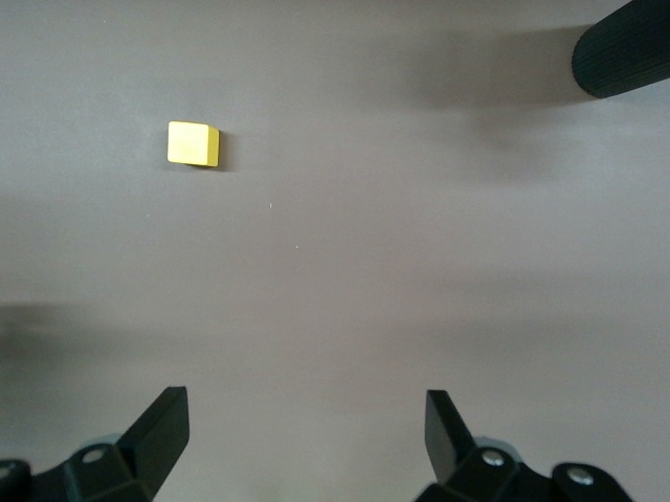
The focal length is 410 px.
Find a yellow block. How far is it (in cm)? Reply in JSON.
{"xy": [192, 141], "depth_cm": 49.7}
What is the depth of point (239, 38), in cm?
52.7
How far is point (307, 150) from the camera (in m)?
0.55
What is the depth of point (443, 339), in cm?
59.8
